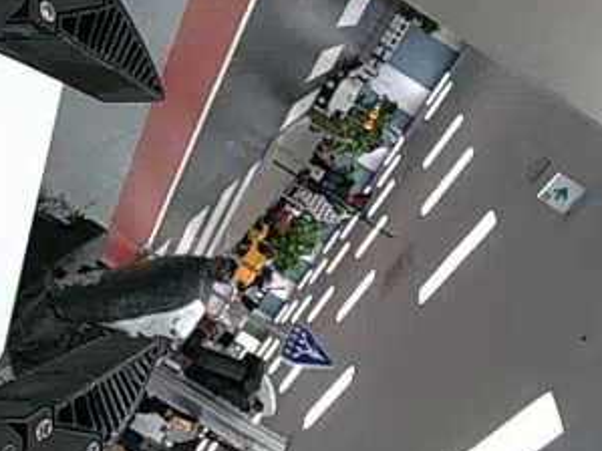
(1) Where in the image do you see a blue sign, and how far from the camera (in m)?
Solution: [303, 349], 3.8 m
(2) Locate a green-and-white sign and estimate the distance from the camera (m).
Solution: [560, 194], 3.0 m
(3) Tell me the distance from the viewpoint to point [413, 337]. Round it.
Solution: 4.3 m.
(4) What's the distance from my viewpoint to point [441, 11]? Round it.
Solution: 1.8 m.
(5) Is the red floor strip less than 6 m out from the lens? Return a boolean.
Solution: True
